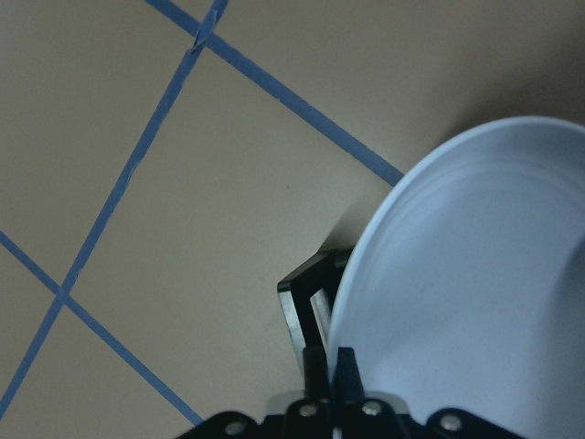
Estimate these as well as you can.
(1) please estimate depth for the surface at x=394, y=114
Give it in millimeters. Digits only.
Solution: 271
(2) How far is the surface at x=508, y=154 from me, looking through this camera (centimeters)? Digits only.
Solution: 18.8
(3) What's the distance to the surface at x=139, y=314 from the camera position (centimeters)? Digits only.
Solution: 34.7
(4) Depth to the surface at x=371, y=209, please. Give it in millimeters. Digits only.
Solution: 281
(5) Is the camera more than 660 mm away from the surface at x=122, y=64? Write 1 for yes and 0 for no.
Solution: 0
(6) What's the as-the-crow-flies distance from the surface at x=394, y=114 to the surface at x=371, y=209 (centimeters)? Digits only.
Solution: 6.3
